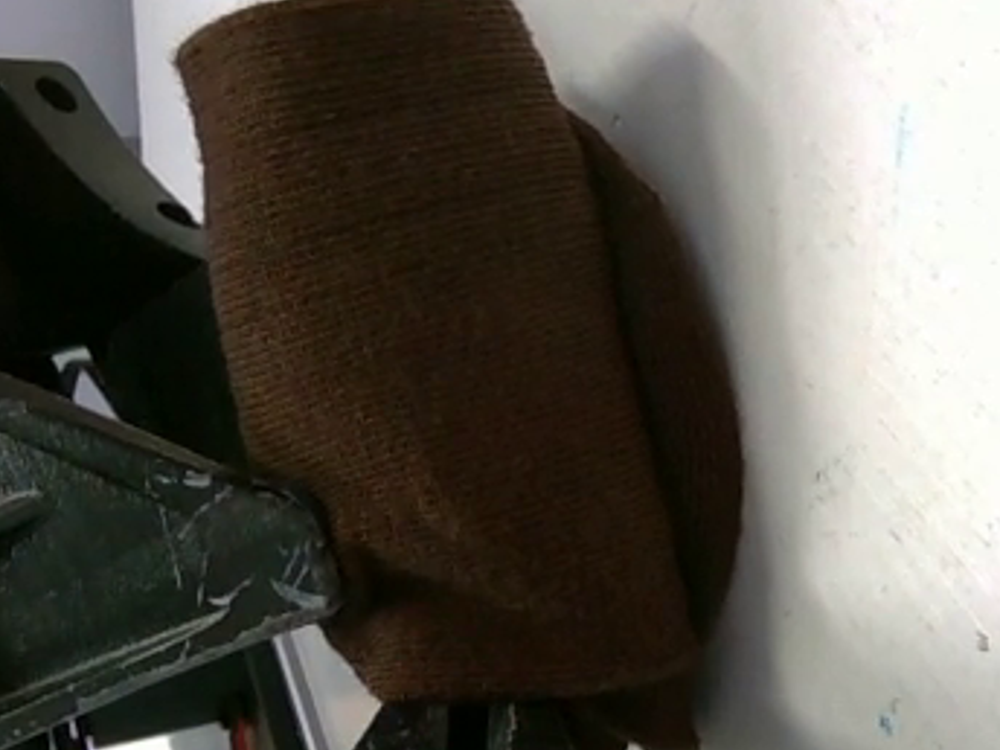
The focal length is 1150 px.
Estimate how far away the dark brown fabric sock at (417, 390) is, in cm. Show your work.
Actual size ≈ 5.1 cm
Opposite edges: (242, 426), (710, 332)
Size in the image = √((710 - 242)² + (426 - 332)²) = 477 px
Distance from the camera = focal length · actual size / size in the image = 1150 · 5.1 / 477 = 12.3 cm
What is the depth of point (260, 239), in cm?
11.1
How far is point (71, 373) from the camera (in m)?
0.210
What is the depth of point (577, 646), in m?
0.119
